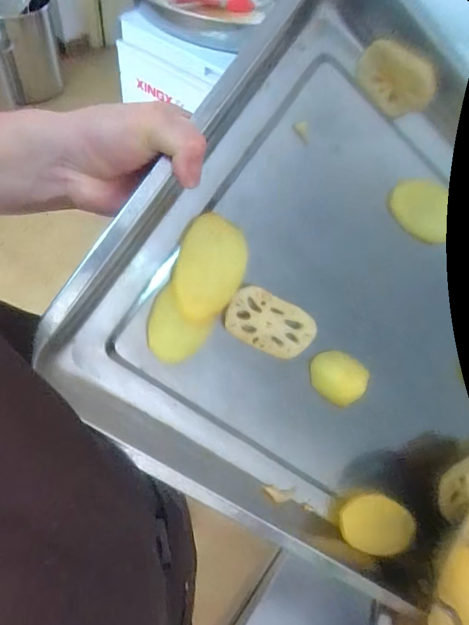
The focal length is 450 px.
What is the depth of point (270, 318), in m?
0.364
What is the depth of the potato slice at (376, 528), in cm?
44.1
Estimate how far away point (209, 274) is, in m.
0.345
